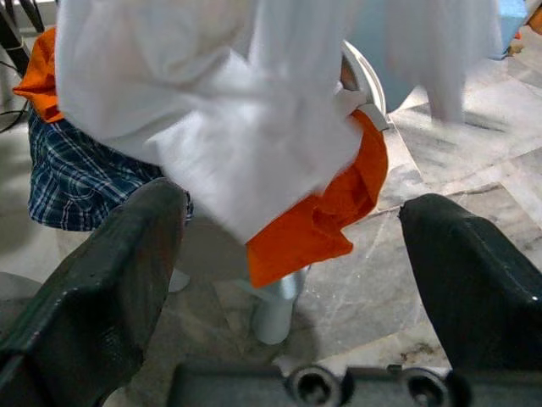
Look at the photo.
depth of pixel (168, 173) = 9 inches
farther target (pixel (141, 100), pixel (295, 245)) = pixel (295, 245)
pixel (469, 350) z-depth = 3 inches
